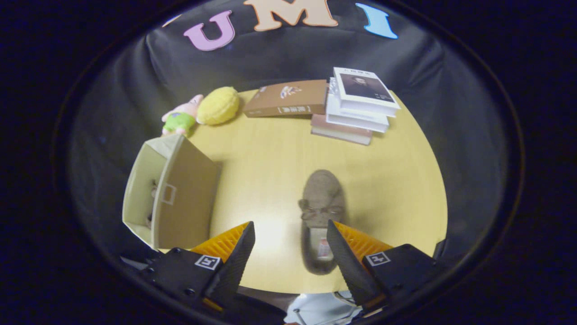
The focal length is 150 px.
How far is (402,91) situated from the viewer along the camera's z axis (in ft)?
1.72

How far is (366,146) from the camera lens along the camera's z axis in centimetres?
35.8

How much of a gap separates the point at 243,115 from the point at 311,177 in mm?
384

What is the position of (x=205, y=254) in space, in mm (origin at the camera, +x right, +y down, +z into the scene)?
(-61, 70, 73)

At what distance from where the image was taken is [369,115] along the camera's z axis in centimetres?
31.5

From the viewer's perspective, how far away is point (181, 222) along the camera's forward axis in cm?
22.6

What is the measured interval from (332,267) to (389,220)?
18.2 cm

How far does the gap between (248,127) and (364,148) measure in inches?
14.10

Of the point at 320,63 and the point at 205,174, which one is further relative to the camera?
the point at 320,63

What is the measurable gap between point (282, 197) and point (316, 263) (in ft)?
0.58

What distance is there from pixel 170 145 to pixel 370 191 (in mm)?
496

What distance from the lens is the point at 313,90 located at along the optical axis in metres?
0.40

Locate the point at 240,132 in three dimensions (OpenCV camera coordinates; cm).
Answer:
(-16.8, -13.4, 44.8)

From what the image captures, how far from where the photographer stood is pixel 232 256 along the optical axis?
0.260 ft

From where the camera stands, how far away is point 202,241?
0.902 ft

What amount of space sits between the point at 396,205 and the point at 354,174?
14.0cm

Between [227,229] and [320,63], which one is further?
[320,63]

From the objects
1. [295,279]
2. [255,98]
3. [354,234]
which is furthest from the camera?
[255,98]

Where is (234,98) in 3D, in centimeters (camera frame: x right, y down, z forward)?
(-20.2, -28.3, 44.2)

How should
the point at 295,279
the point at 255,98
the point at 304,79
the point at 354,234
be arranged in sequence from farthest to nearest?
the point at 304,79
the point at 255,98
the point at 295,279
the point at 354,234

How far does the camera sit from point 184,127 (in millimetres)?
446

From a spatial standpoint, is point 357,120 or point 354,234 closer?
point 354,234

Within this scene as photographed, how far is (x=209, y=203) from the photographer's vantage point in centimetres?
33.2
